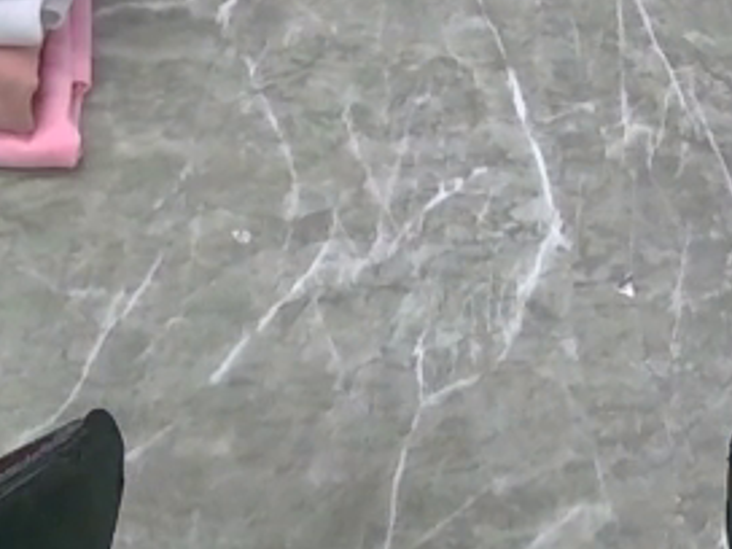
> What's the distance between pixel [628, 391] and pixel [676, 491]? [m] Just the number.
0.048
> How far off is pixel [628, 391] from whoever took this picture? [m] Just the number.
0.454
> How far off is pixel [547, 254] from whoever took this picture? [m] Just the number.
0.478
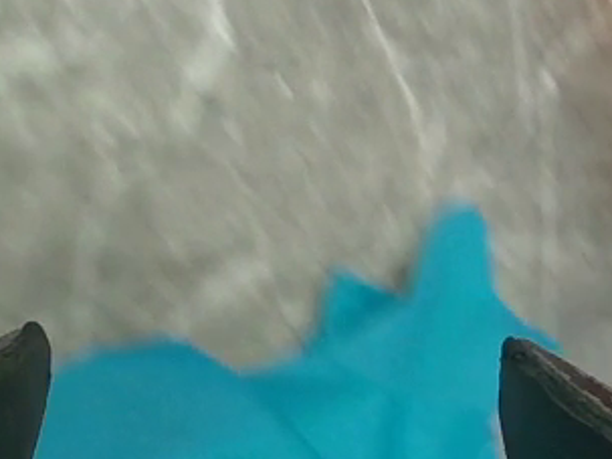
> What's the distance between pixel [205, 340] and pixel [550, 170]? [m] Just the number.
0.293
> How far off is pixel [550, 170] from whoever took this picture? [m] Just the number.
0.548
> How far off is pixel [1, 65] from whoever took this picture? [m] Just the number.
0.362
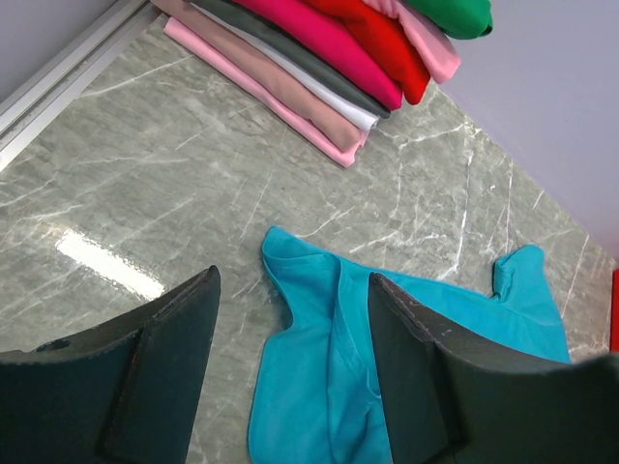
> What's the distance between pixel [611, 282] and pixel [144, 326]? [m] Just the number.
0.899
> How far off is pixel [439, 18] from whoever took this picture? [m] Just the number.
0.341
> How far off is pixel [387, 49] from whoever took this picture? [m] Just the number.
0.365
